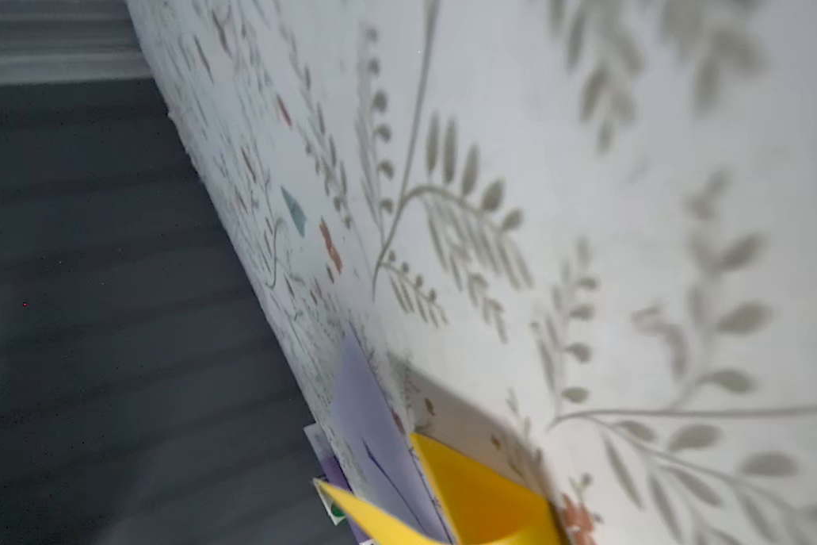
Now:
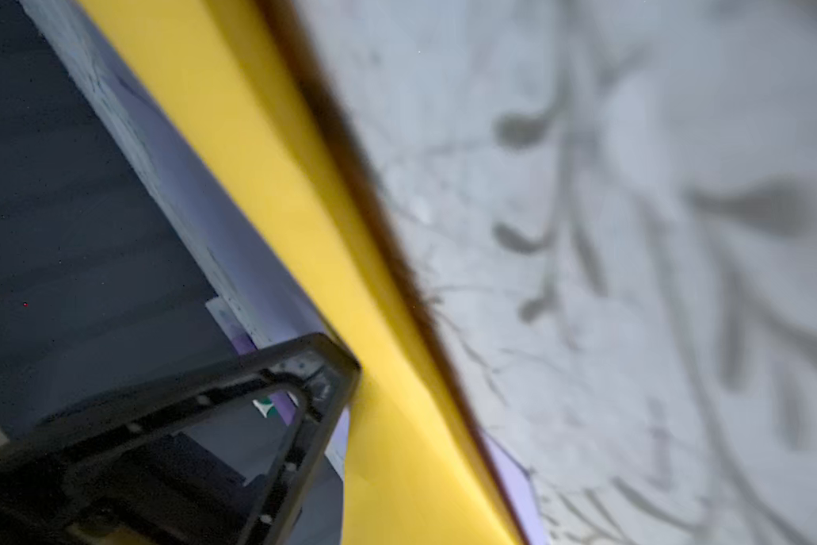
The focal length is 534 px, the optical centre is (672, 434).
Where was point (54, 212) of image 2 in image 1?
[179, 321]
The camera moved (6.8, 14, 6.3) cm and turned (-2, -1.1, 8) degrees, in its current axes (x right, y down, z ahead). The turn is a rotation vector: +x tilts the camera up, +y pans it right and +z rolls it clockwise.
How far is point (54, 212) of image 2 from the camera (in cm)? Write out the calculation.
Same point in image 1: (179, 321)
Lens distortion: small, but non-square pixels can throw off triangulation
Depth by eye ≈ 50.6 cm
